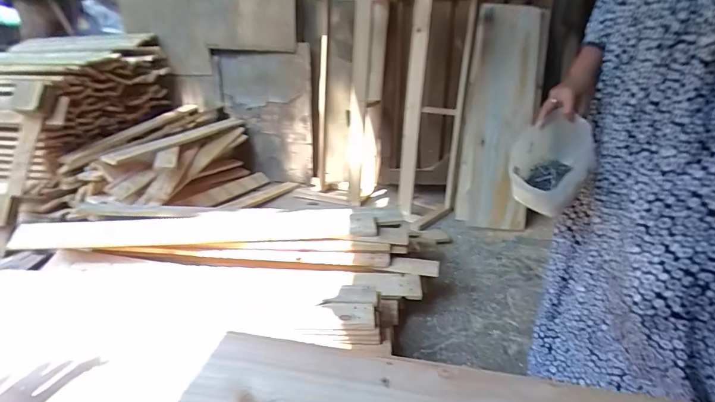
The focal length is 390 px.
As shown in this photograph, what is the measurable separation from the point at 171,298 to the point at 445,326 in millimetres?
973

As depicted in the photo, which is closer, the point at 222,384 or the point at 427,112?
the point at 222,384

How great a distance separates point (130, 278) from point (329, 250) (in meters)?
0.73

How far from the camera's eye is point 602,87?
889 millimetres

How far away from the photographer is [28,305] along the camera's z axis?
4.395ft

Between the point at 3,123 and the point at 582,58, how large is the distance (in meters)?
2.67

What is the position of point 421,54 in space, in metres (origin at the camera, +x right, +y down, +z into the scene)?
(0.323, -0.740, 1.970)

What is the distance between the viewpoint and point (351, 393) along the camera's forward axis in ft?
1.52

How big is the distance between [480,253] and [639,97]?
4.232 feet

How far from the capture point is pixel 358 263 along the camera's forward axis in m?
1.39

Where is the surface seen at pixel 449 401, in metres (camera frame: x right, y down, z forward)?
(0.109, 0.236, 0.459)

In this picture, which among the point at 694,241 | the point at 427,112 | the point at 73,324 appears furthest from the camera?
the point at 427,112

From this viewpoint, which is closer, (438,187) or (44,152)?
(44,152)

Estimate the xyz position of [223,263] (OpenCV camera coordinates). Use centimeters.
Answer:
(-47.5, 22.1, 138.9)

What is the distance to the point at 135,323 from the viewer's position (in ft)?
4.57

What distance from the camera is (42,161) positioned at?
2.09 metres

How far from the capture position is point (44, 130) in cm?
205.2

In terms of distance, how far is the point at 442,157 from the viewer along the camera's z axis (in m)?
2.66

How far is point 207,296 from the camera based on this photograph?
1.40 meters

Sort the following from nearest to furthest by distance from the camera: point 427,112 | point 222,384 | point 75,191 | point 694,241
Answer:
point 222,384 < point 694,241 < point 75,191 < point 427,112

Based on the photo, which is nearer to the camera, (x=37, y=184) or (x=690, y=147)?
(x=690, y=147)

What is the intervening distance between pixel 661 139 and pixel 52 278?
180.4cm

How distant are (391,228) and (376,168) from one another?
1362 millimetres
